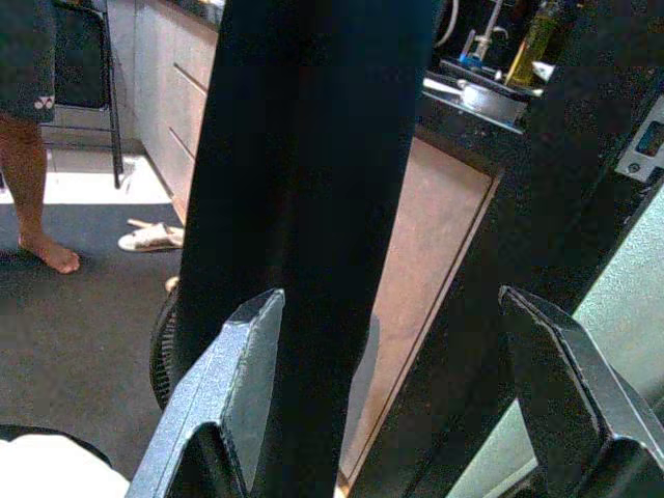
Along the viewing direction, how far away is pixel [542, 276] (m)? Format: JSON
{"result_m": 0.476}
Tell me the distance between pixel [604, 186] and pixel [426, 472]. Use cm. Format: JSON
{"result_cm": 48.5}
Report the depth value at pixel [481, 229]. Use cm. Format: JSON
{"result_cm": 52.7}
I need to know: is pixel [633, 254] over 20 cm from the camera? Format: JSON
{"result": true}
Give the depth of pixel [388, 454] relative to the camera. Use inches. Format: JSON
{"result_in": 27.1}
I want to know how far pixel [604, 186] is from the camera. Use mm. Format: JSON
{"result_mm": 419}
